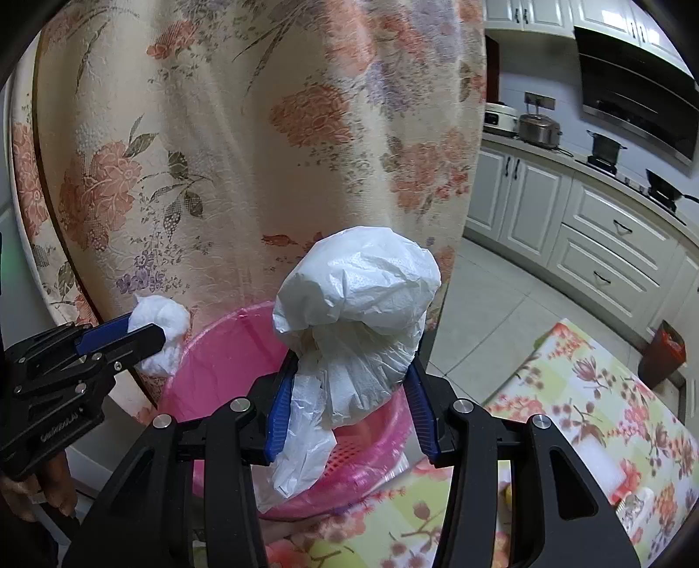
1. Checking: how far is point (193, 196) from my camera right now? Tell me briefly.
Point (193, 196) sits about 8.9 inches away.
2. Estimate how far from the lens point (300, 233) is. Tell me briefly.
12.0 inches from the camera.
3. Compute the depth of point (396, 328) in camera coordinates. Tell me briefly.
Close to 3.7 inches.
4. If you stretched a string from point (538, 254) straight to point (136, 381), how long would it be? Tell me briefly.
About 71.4 inches.
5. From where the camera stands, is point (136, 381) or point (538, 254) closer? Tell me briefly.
Point (136, 381), I think.
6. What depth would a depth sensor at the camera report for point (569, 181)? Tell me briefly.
39.1 inches.
